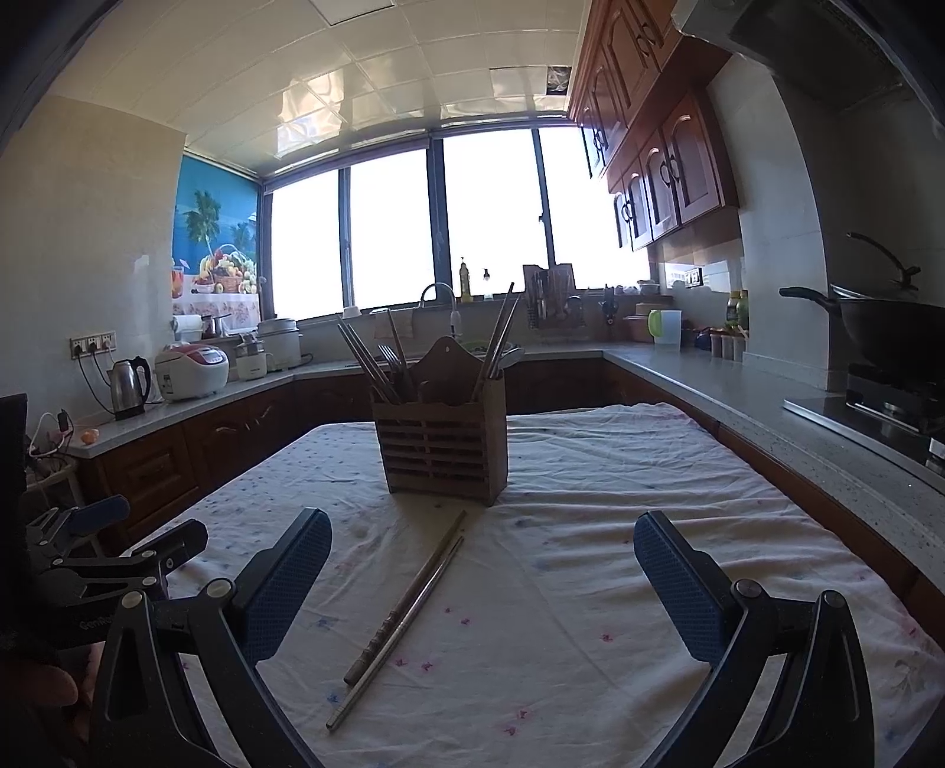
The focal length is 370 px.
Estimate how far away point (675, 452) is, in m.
0.467
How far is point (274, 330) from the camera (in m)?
1.792
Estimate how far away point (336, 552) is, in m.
0.311
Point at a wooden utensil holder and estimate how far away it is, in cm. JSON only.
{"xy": [441, 449], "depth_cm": 40.1}
